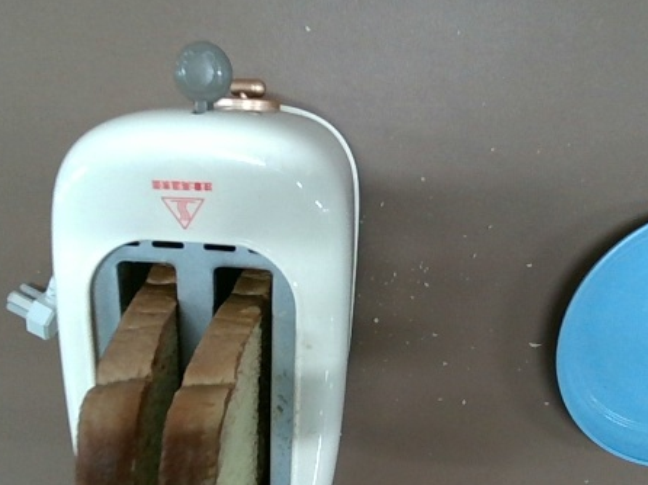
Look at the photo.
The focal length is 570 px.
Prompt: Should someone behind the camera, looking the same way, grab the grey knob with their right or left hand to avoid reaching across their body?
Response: left

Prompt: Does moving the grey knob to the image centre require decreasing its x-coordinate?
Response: no

